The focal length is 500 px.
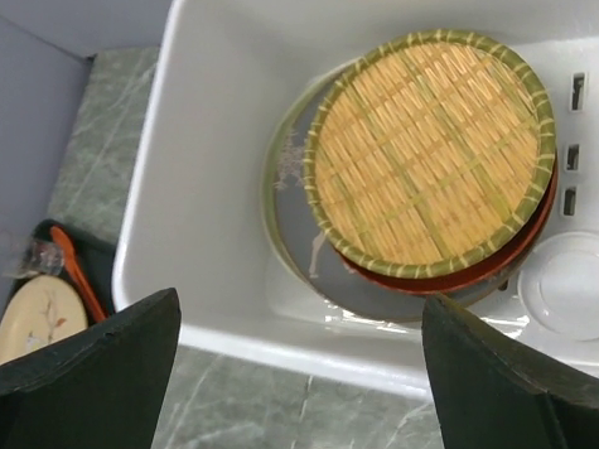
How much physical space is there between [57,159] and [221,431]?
1.716 feet

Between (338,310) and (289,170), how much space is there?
123 millimetres

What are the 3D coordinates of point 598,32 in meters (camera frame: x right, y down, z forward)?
(0.210, -0.135, 0.343)

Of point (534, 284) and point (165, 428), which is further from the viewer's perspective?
point (165, 428)

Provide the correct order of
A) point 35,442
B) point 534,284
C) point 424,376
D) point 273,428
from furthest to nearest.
point 273,428 > point 534,284 > point 424,376 > point 35,442

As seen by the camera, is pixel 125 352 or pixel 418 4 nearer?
pixel 125 352

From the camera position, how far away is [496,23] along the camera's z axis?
0.365 meters

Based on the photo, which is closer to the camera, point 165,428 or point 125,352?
point 125,352

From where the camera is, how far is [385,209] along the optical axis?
0.362 m

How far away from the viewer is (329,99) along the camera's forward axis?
15.36 inches

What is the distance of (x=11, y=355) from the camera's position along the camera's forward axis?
2.192ft

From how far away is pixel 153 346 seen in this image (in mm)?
127

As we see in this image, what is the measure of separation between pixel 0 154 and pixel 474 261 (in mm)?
681

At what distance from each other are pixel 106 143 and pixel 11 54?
0.623 ft

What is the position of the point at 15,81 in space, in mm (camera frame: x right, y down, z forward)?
(-404, -204, 721)

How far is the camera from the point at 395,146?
0.370 metres

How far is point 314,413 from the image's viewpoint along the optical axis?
16.78 inches

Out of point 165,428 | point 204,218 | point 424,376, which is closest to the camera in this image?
point 424,376

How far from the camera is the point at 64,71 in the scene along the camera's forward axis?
776mm

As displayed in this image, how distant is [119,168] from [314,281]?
39.6 centimetres

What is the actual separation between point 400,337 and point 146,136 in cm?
23.9

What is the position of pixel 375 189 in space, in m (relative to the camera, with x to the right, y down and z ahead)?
(0.056, -0.026, 0.369)

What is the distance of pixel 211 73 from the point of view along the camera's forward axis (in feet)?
1.323
